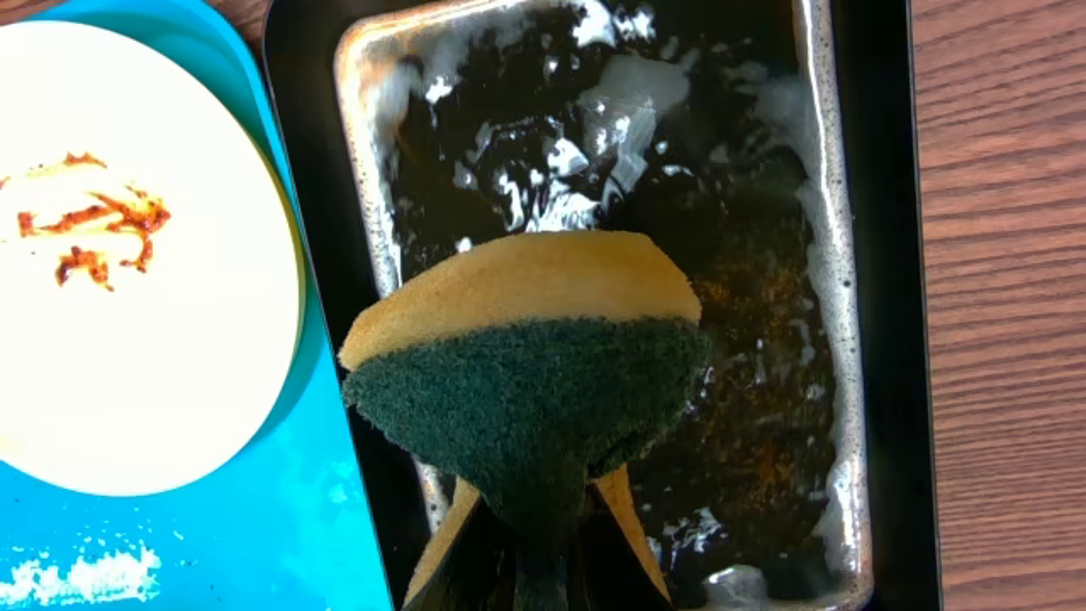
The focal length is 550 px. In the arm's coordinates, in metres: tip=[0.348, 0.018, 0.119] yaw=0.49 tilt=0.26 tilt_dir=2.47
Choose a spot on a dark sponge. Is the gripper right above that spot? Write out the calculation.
Dark sponge: pixel (526, 404)
Spot straight below the gripper: (536, 505)
Gap right in the picture: about 0.001 m
Gap up in the picture: about 0.025 m
Picture right, in the arm's axes = (cos(yaw), sin(yaw)) = (cos(0.49), sin(0.49)) = (0.882, 0.471)
Picture up, in the arm's axes = (-sin(yaw), cos(yaw)) = (-0.471, 0.882)
Move = gap right * picture right + gap up * picture up = 0.001 * (0.882, 0.471) + 0.025 * (-0.471, 0.882) = (-0.011, 0.023) m
New position = tip + move = (0.348, 0.018) + (-0.011, 0.023) = (0.337, 0.041) m
Distance to move = sqrt((-0.011)^2 + 0.023^2) = 0.025 m
Lined up (within 0.02 m)? 0.025 >= 0.02, so no
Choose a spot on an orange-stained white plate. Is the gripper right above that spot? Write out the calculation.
Orange-stained white plate: pixel (145, 364)
Spot straight below the gripper: (536, 505)
Gap right in the picture: about -0.188 m
Gap up in the picture: about -0.020 m (as if seen from straight overhead; perspective puts the point's pixel above the landing spot)
Picture right, in the arm's axes = (cos(yaw), sin(yaw)) = (cos(0.49), sin(0.49)) = (0.882, 0.471)
Picture up, in the arm's axes = (-sin(yaw), cos(yaw)) = (-0.471, 0.882)
Move = gap right * picture right + gap up * picture up = -0.188 * (0.882, 0.471) + (-0.020) * (-0.471, 0.882) = (-0.156, -0.106) m
New position = tip + move = (0.348, 0.018) + (-0.156, -0.106) = (0.192, -0.088) m
Distance to move = sqrt((-0.156)^2 + (-0.106)^2) = 0.189 m
Lined up (within 0.02 m)? 0.189 >= 0.02, so no
